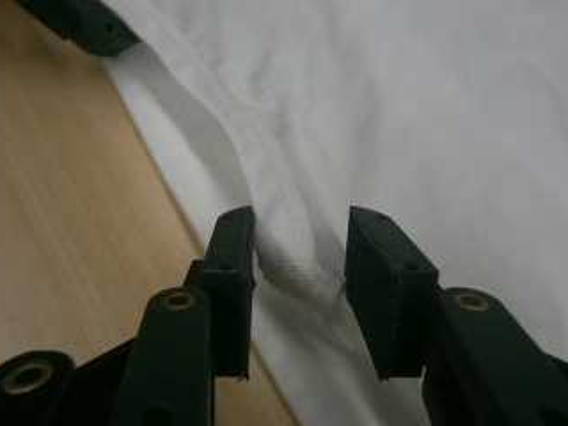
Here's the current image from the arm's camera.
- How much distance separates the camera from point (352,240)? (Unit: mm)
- 92 mm
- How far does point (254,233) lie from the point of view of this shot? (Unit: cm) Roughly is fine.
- 9 cm
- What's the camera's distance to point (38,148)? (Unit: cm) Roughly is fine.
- 14 cm
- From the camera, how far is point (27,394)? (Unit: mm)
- 50 mm
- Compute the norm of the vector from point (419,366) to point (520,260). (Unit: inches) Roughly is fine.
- 4 in
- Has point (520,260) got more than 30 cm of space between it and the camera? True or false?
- false
